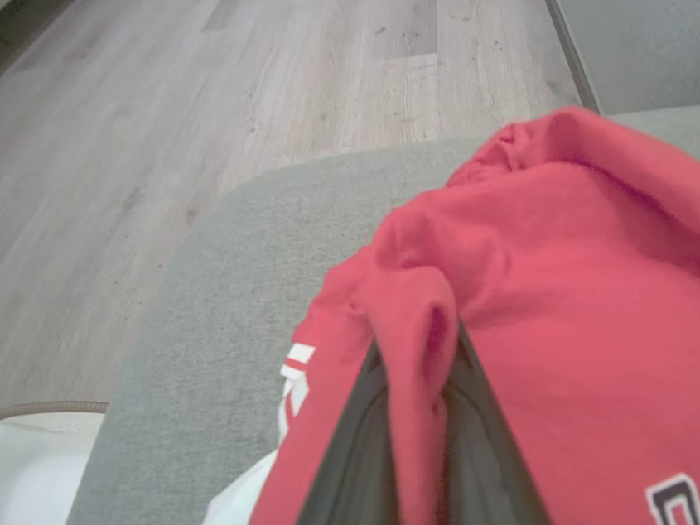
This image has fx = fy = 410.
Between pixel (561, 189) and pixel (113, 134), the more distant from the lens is pixel (113, 134).
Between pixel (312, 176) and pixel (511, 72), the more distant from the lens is pixel (511, 72).
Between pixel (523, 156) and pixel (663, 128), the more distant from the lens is pixel (663, 128).
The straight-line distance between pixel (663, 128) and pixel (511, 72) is 708 millimeters.
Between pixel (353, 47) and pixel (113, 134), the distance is 605 millimeters.
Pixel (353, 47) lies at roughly 1009 millimeters from the camera.
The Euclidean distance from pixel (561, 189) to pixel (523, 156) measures 24 millimeters.
